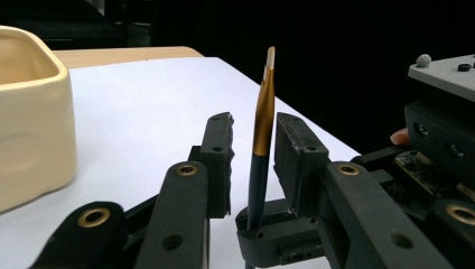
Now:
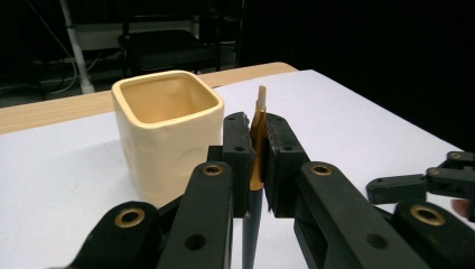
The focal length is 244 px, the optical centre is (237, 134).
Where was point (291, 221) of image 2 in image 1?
hidden
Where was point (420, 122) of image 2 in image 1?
[316, 116]
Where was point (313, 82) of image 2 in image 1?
[219, 71]
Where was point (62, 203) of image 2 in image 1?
out of view
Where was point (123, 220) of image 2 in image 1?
on the gripper
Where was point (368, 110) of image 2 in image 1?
hidden
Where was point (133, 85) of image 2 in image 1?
out of view
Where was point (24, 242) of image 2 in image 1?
out of view
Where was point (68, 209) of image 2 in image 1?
out of view
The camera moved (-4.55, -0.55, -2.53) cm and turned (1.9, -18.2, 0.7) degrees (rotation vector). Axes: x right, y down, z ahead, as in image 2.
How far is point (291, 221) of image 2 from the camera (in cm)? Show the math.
Same point in image 1: hidden, so can't triangulate
Depth by eye ≈ 25.9 cm
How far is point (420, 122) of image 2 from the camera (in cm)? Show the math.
Same point in image 1: (316, 116)
Lens distortion: small
Without the rotation = (316, 116) rotated by (-1.9, 18.2, -0.7) degrees = (415, 120)
Shift in x = 415 - 420 = -5 px, too small to triangulate
Depth by eye ≈ 88.1 cm
